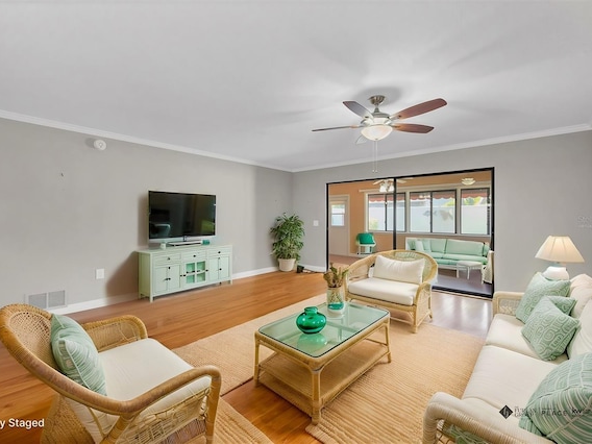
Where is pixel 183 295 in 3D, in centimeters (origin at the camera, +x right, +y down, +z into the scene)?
(-184, 120, 441)

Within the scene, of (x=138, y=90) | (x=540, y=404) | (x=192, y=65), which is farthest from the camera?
(x=138, y=90)

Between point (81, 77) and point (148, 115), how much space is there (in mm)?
900

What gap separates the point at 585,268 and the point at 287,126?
171 inches

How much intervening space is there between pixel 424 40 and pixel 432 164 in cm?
348

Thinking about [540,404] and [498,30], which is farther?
[498,30]

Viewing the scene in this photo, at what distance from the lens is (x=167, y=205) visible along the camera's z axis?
4423mm

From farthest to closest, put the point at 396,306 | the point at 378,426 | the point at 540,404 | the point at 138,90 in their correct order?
the point at 396,306 → the point at 138,90 → the point at 378,426 → the point at 540,404

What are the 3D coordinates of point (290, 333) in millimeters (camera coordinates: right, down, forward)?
(-51, 873, 2164)

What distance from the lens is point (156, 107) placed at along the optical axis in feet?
9.82

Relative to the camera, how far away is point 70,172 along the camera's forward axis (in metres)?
3.52

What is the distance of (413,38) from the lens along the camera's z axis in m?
1.90

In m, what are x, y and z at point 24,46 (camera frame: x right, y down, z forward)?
(-1.94, -1.26, 1.87)

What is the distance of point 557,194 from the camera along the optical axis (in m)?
4.01

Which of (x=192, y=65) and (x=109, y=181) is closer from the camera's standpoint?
(x=192, y=65)

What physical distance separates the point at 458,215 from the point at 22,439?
716cm

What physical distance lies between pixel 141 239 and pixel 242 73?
10.5ft

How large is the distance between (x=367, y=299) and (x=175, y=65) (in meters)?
3.15

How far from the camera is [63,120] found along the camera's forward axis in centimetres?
330

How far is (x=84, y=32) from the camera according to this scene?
5.78 feet

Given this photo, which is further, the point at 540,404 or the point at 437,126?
the point at 437,126

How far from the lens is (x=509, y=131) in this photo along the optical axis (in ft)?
13.3
